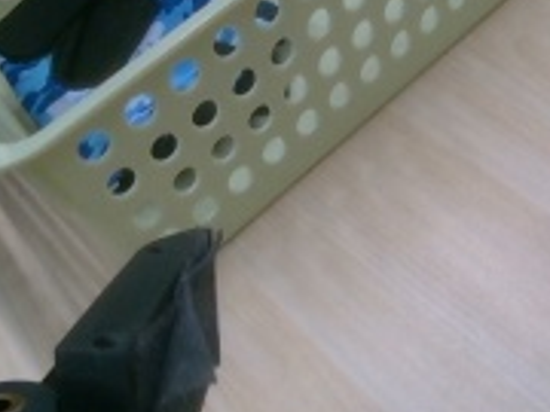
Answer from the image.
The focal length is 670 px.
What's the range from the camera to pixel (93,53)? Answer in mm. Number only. 278
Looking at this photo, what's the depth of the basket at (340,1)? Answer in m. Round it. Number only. 0.20
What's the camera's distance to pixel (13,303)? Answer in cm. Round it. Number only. 25
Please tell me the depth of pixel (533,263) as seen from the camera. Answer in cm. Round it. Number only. 19
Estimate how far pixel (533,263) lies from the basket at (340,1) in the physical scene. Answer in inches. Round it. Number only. 4
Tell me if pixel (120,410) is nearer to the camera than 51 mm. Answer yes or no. No.
